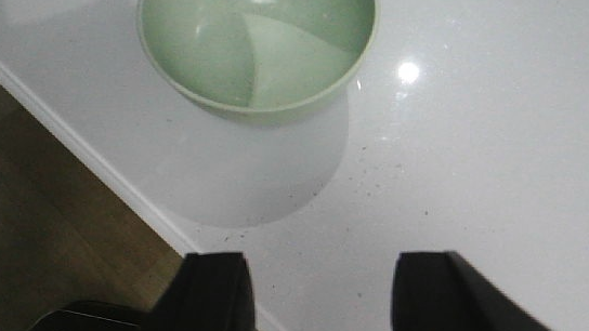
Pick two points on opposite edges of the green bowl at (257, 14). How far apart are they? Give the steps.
Physical span ≈ 12.8 cm
Edges: (138, 15), (375, 15)
Span in the image = 375 - 138 = 237 px
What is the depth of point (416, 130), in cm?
32.7
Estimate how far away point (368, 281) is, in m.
0.29
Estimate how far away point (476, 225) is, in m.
0.30
